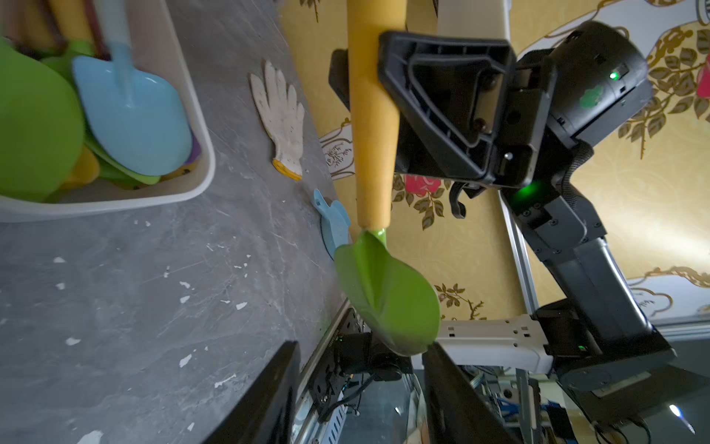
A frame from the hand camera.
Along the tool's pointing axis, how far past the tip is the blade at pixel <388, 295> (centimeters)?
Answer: 4.3 centimeters
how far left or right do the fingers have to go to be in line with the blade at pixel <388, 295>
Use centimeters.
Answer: Right 1.8 centimeters
